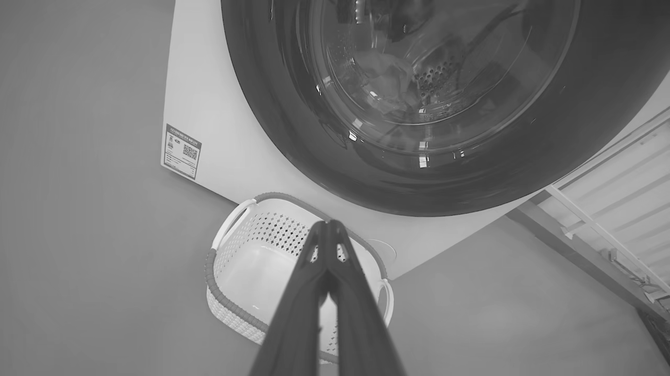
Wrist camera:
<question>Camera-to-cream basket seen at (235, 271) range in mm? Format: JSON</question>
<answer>{"estimate_mm": 456}</answer>
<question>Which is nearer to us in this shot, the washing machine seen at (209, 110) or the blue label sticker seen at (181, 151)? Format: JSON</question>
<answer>{"estimate": "washing machine"}</answer>
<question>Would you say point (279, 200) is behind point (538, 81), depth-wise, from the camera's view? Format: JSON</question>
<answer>{"estimate": true}</answer>
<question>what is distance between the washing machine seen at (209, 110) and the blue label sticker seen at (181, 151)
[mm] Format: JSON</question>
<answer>{"estimate_mm": 119}</answer>
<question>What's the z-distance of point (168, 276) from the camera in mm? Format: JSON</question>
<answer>{"estimate_mm": 390}</answer>
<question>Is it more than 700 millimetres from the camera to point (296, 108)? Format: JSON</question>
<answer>{"estimate": false}</answer>
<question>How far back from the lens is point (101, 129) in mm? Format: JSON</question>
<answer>{"estimate_mm": 482}</answer>
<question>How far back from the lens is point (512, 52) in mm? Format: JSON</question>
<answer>{"estimate_mm": 277}</answer>
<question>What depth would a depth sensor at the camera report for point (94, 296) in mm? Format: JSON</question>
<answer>{"estimate_mm": 328}</answer>
